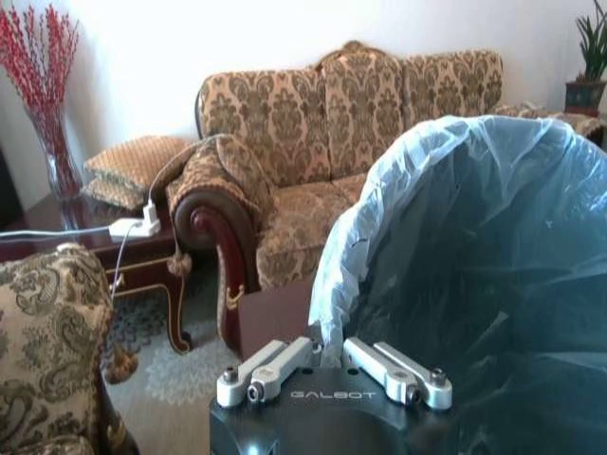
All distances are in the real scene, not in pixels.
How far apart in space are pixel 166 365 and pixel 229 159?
2.487 ft

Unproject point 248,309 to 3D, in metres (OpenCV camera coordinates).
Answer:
(-0.176, 0.171, 0.890)

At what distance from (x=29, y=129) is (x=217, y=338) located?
4.762 ft

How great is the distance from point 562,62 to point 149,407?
3341 millimetres

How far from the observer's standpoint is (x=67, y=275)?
2.537 feet

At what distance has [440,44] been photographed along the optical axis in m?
2.20

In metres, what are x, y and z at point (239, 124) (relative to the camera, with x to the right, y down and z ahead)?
(-0.394, -0.452, 1.747)

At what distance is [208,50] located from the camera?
1875 mm

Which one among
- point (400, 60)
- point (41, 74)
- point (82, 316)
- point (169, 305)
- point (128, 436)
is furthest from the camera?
point (400, 60)

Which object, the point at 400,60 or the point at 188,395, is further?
the point at 400,60

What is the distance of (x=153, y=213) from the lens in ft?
4.28

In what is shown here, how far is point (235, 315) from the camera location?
52.91 inches

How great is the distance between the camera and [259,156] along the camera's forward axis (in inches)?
69.09

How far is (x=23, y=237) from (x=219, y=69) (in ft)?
3.92

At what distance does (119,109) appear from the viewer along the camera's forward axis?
1841 mm

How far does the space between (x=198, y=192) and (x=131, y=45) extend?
1.06 metres

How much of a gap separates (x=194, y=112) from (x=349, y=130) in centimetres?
96.1

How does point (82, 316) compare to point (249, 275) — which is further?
point (249, 275)

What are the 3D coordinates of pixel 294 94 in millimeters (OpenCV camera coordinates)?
(-86, -606, 1825)

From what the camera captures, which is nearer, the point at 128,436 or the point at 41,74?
the point at 128,436

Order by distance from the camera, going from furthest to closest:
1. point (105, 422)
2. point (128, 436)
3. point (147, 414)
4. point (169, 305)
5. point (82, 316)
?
point (169, 305) > point (147, 414) > point (128, 436) > point (105, 422) > point (82, 316)

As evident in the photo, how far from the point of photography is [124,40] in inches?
69.34

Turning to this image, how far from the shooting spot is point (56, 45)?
1643 millimetres
